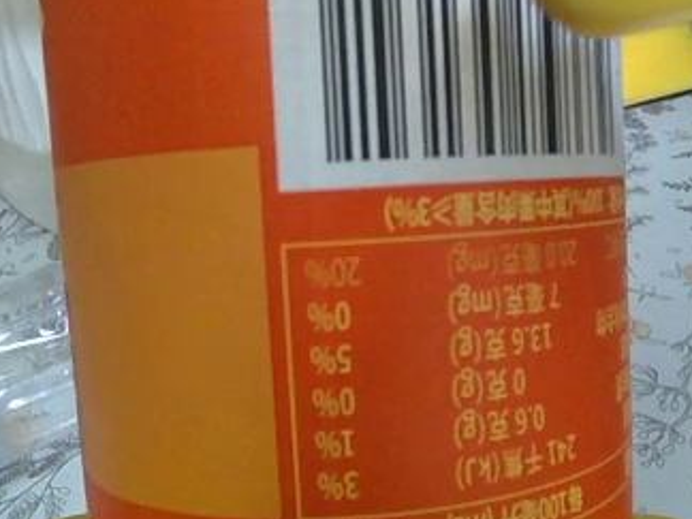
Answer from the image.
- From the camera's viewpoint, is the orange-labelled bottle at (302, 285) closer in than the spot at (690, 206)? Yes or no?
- yes
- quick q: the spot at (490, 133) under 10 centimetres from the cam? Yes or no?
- yes
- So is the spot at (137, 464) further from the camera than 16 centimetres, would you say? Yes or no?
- no
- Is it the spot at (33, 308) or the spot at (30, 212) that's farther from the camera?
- the spot at (30, 212)
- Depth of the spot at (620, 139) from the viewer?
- about 7.3 centimetres
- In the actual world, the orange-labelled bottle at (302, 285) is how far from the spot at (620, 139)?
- about 3.3 centimetres
